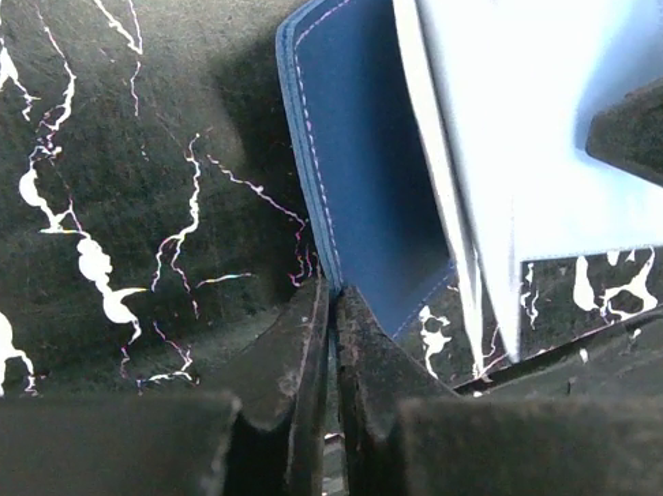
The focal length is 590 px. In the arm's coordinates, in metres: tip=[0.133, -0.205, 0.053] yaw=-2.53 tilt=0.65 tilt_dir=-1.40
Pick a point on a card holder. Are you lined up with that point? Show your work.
Card holder: pixel (364, 179)
Going straight down, the gripper lands at: (293, 243)
Gap right in the picture ≈ 0.010 m
Gap up in the picture ≈ 0.028 m
Picture right, in the arm's axes = (cos(yaw), sin(yaw)) = (cos(-2.53), sin(-2.53)) = (-0.819, -0.574)
Picture up, in the arm's axes = (-sin(yaw), cos(yaw)) = (0.574, -0.819)
Move = gap right · picture right + gap up · picture up = 0.010 · (-0.819, -0.574) + 0.028 · (0.574, -0.819) = (0.008, -0.029) m
Goal = tip + move = (0.133, -0.205) + (0.008, -0.029) = (0.141, -0.234) m
Distance to move = √(0.008² + (-0.029)²) = 0.030 m
Lined up (within 0.02 m)? 0.030 ≥ 0.02, so no
